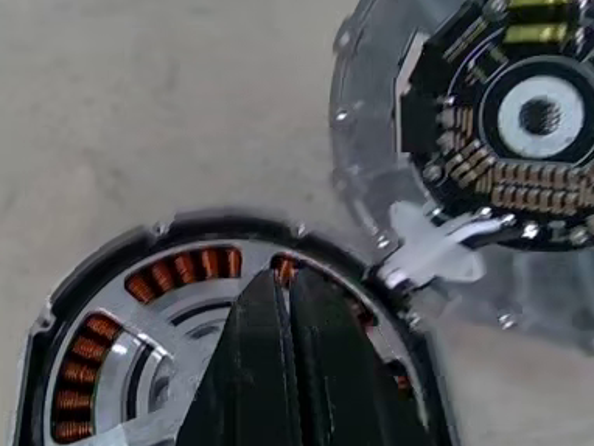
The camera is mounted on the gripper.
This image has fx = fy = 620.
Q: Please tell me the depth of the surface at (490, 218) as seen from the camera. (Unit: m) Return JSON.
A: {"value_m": 0.132}
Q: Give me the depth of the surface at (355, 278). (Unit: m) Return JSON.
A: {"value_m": 0.133}
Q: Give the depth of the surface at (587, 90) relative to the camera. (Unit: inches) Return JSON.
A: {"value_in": 4.7}
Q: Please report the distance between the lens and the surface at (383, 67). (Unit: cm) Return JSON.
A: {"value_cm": 13.7}
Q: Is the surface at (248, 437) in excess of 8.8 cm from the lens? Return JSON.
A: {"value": false}
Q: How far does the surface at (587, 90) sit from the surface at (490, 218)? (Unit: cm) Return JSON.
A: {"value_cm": 3.0}
